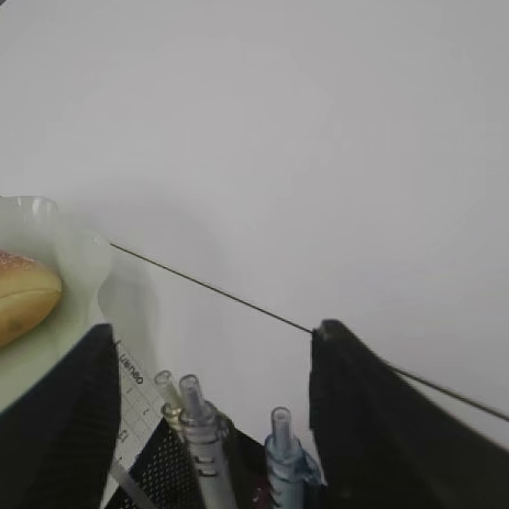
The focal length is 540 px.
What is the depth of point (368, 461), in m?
0.083
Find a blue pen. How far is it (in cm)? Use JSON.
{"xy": [294, 471], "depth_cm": 15.7}
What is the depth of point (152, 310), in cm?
35.1
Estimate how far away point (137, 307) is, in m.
0.355
